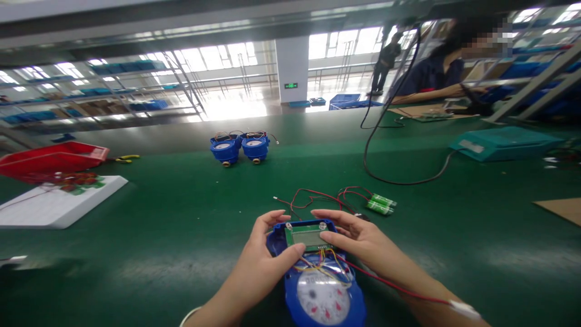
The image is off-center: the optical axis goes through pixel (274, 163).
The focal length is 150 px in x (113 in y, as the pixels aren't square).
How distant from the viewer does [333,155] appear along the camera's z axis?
0.55 meters

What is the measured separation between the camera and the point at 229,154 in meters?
0.51

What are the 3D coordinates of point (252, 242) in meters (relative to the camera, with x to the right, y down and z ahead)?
(-0.030, 0.141, 0.195)

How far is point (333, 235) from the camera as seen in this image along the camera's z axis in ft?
0.65

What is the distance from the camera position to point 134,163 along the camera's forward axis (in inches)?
25.17

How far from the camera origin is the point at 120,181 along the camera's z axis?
0.49 meters

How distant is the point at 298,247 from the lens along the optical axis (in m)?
0.19

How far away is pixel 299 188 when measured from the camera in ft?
1.35

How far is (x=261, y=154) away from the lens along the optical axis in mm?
526

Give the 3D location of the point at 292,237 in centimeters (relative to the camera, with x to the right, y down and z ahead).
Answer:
(2.6, 14.5, 21.5)

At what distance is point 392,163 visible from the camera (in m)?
0.47
